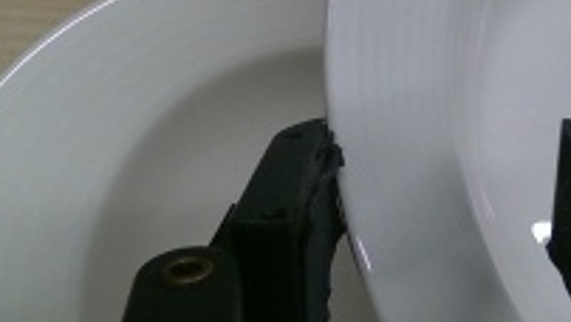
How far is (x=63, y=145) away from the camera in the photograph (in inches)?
5.71

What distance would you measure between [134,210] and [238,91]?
4.4cm

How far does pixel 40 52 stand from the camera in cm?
15.1

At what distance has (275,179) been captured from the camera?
0.08 m

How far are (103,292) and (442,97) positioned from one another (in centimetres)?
8.5

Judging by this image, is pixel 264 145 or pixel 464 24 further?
pixel 264 145

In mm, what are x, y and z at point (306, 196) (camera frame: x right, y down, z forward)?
(3, 5, 80)

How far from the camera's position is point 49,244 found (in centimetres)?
13.6

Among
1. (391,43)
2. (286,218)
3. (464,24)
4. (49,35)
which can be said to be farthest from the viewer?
(49,35)

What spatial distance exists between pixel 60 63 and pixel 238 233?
0.09 metres

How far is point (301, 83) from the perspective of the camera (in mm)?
186

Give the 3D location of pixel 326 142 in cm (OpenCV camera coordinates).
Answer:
(0.6, -0.3, 9.3)

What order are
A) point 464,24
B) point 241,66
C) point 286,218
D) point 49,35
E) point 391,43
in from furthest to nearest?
point 241,66
point 49,35
point 464,24
point 391,43
point 286,218

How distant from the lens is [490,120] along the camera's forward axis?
0.459ft

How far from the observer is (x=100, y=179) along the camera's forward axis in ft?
0.48

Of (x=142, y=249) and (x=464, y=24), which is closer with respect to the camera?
(x=464, y=24)

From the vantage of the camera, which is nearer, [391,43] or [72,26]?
[391,43]

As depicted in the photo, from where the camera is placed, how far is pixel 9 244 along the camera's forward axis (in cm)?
13.3

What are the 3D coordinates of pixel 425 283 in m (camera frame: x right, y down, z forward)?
(0.021, 0.019, 0.091)

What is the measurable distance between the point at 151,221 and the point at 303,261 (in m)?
0.09

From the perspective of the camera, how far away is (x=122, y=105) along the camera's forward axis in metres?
0.15

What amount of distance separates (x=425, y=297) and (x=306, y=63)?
108 millimetres
